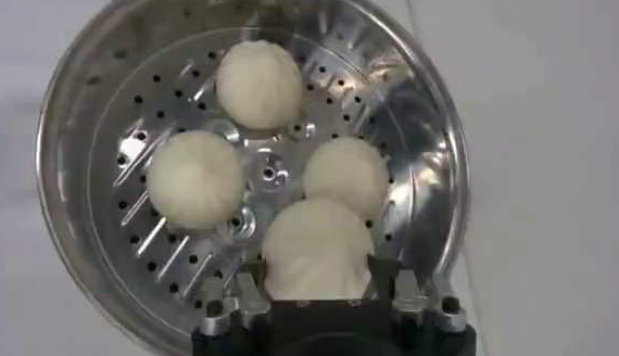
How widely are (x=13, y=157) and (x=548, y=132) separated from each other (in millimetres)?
770

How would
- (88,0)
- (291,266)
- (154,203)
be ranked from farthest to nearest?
(88,0) → (154,203) → (291,266)

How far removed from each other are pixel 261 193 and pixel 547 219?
1.602ft

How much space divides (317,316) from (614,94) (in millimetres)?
799

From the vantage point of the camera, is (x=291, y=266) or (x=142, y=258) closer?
(x=291, y=266)

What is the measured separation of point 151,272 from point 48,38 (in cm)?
36.3

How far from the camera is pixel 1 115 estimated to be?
0.395 m

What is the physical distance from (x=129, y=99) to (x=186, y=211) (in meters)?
0.119

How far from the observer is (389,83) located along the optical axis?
0.316 metres

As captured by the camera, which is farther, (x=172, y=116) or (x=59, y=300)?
(x=59, y=300)

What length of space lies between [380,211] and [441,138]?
82 mm

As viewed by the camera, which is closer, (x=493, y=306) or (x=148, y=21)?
(x=148, y=21)

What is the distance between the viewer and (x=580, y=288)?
1.758ft

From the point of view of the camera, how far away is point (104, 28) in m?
0.230

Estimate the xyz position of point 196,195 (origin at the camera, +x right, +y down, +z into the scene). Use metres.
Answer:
(-0.078, 0.012, 0.241)

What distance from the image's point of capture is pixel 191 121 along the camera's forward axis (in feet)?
0.981

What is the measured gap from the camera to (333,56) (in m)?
0.348

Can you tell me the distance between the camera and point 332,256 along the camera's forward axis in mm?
197

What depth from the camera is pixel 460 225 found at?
0.258 m

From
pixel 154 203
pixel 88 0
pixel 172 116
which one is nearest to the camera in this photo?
pixel 154 203

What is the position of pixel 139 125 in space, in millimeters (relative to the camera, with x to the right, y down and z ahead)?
(-139, -43, 286)

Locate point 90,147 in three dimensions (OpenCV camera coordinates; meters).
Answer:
(-0.166, -0.023, 0.264)

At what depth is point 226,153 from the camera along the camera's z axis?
0.259 m
